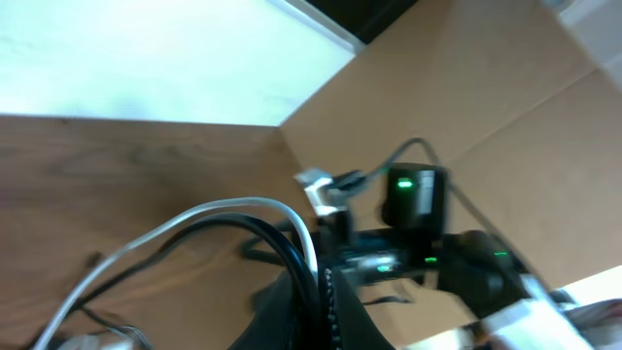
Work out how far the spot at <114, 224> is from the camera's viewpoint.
0.508 m
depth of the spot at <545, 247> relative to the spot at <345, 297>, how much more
0.700 m
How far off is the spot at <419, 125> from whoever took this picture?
0.886 m
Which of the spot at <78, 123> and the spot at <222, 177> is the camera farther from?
The spot at <222, 177>
